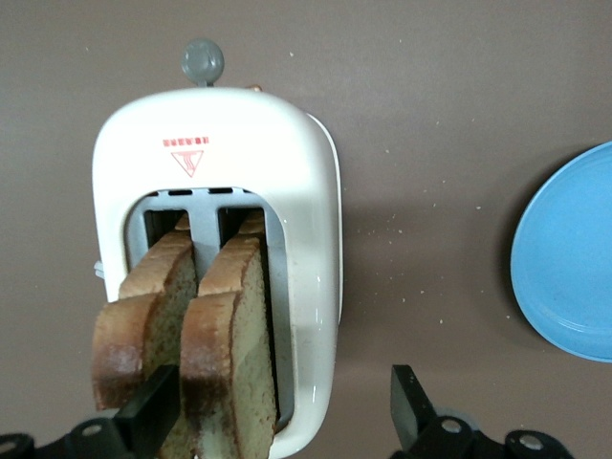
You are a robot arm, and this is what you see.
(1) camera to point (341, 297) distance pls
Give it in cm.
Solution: It's roughly 34.8 cm from the lens.
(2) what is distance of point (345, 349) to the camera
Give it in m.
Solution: It's about 0.376 m away.
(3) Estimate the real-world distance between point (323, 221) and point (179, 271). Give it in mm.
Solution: It's about 77 mm.
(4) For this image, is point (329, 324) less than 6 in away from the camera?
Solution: no
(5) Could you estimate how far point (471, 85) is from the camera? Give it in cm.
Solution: The camera is 31.4 cm from point (471, 85).
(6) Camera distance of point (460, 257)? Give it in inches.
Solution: Somewhere near 13.6 in.
